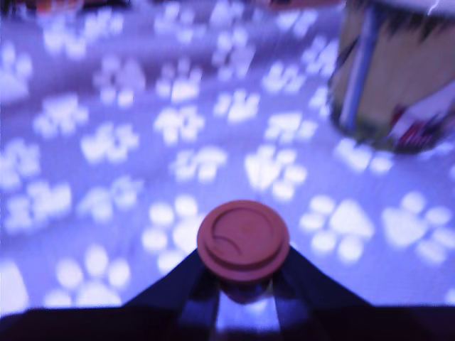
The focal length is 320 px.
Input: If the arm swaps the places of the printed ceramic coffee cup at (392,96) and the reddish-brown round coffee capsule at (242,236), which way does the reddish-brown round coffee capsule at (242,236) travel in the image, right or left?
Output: right
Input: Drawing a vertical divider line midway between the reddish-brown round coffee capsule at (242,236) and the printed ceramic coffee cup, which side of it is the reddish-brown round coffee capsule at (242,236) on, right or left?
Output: left
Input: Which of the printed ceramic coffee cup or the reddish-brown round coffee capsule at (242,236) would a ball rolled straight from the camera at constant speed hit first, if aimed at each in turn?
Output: the reddish-brown round coffee capsule
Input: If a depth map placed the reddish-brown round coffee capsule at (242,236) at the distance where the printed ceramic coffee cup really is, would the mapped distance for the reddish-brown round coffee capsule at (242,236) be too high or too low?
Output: too high
